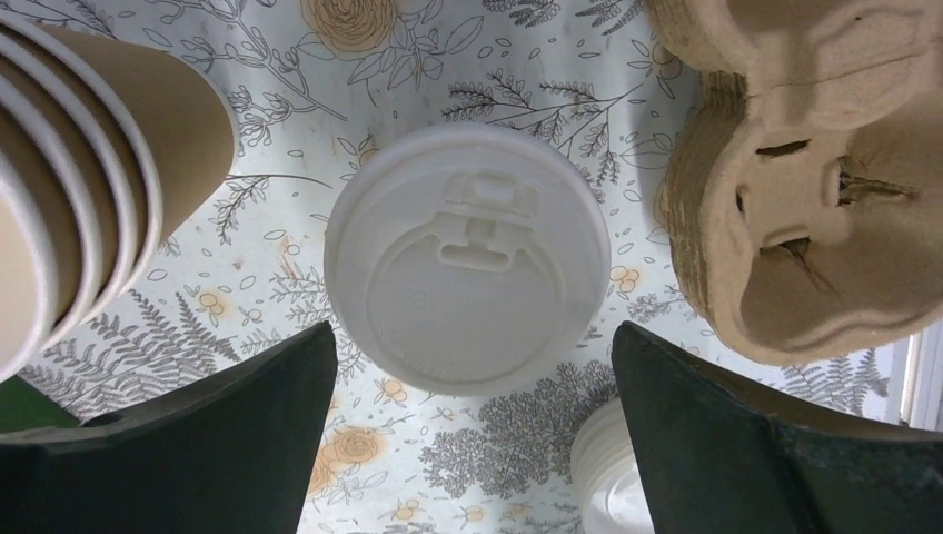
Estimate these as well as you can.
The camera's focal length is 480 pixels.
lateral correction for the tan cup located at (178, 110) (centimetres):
left 9.9
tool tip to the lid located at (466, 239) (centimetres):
3.1
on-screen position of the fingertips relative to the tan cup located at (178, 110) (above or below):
below
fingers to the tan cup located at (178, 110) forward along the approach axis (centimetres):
6.3
